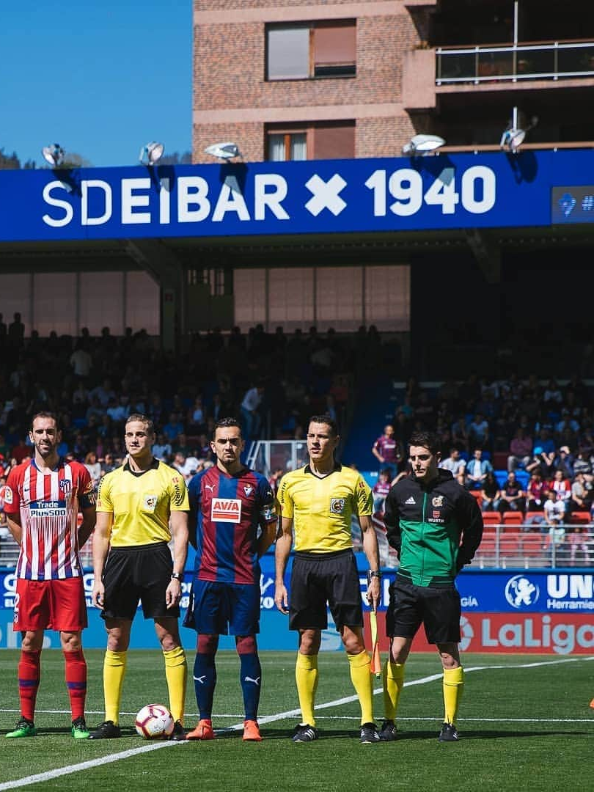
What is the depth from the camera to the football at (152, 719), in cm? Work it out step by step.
Edge pixels: (134, 722), (174, 722)
Physical size across the line of sight: about 26.6 cm
Size in pixels = 174 - 134 = 40 px
Focal length: about 1410 px
Distance from the camera = focal length * physical size / size in pixels = 1410 * 26.6 / 40 = 937.6 cm
